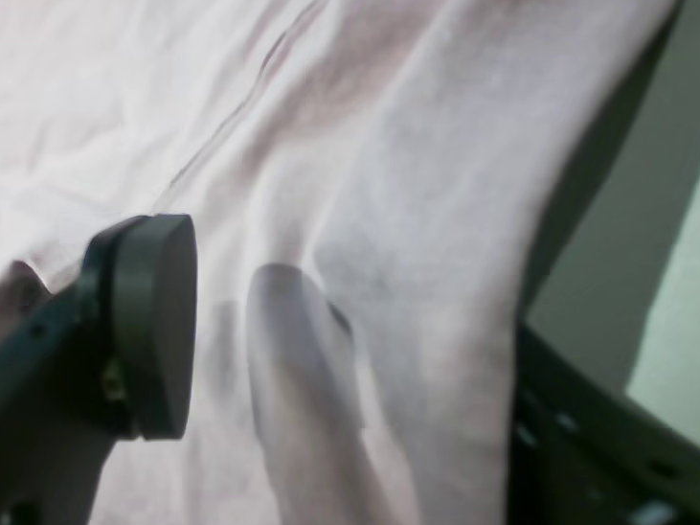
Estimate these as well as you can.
Compute the depth of the point at <570, 58> in camera coordinates. Answer in cm. Leave out the unit. 9.9
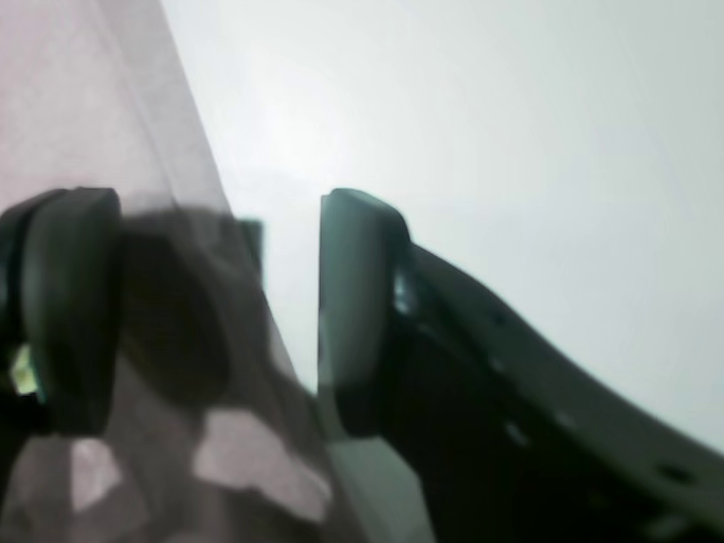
Compute the depth of the point at <403, 88> in camera coordinates. Answer in cm. Leave out the unit. 11.7
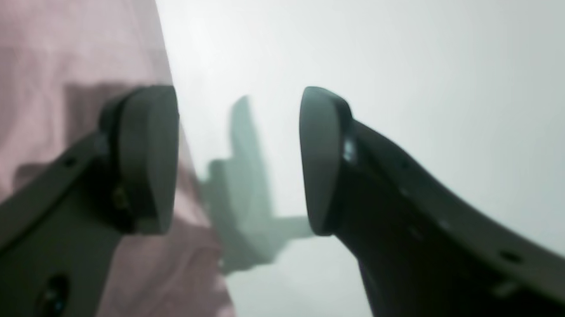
Compute the depth of the point at <282, 62> in camera coordinates. Answer in cm. Leave out the unit. 16.5
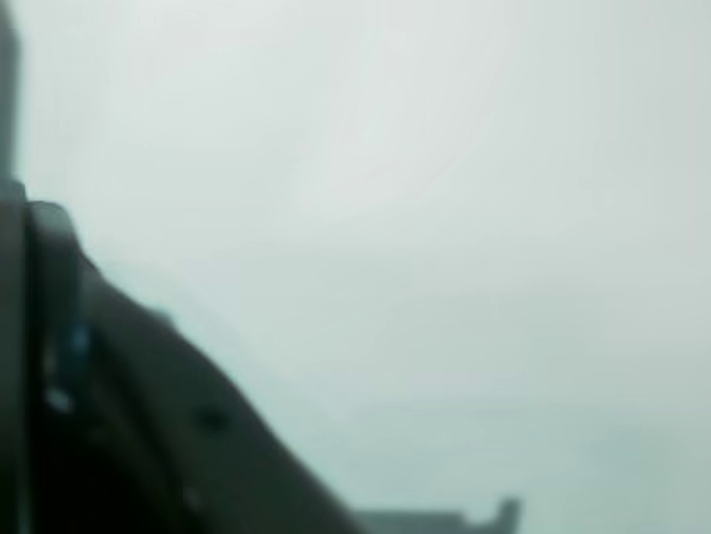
Compute the depth of the point at <561, 465> in camera coordinates. Answer in cm. Leave out the unit. 16.2
